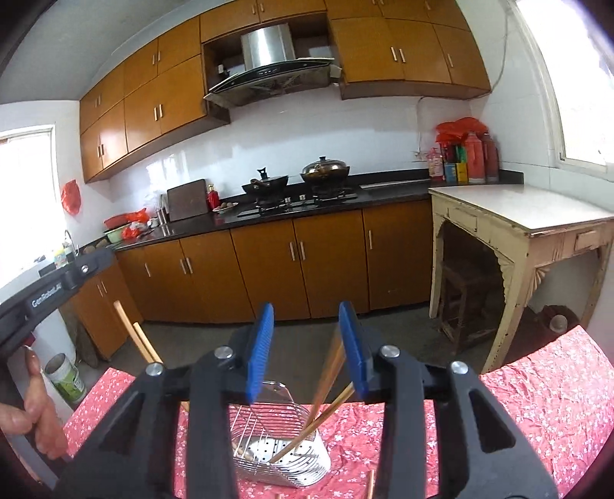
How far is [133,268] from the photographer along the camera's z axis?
1.477 metres

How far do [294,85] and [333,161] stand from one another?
0.648m

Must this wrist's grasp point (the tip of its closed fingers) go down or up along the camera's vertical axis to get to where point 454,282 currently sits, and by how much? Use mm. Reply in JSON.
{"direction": "down", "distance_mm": 111}

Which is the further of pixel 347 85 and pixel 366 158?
pixel 366 158

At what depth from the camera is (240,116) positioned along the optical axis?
5.157 ft

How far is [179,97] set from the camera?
120.1 cm

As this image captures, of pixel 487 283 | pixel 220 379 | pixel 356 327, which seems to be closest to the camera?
pixel 220 379

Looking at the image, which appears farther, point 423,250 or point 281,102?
point 281,102

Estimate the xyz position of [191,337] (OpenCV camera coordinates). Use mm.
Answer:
(-828, 624, 1476)

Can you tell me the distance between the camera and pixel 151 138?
1314mm

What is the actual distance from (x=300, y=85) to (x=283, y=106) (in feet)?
0.771

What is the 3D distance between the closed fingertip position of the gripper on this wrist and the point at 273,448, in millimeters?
273

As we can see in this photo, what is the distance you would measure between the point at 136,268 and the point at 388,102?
2.300m

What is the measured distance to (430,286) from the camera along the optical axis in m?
1.332

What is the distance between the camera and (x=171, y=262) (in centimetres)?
141.3

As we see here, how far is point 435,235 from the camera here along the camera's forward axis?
1.131m

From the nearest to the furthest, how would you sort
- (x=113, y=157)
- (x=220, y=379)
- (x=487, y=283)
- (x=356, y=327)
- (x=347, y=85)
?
1. (x=220, y=379)
2. (x=356, y=327)
3. (x=487, y=283)
4. (x=347, y=85)
5. (x=113, y=157)

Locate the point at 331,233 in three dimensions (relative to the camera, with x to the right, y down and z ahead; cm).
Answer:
(13.4, -8.9, 125.9)

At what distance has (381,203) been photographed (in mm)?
1176

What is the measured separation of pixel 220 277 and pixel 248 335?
4.700ft

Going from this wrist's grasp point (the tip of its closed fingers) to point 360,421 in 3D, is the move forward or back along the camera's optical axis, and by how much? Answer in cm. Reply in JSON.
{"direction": "forward", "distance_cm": 15.3}

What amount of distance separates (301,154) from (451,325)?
4.967 feet

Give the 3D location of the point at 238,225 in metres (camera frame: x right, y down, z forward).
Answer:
(-0.383, -0.143, 1.285)

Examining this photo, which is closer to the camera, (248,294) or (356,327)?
(356,327)

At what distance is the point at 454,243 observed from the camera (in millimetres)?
1137

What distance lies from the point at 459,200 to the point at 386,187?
29.50 inches

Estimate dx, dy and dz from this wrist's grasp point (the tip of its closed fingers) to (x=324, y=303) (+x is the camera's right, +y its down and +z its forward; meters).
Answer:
(0.111, 0.287, 1.300)
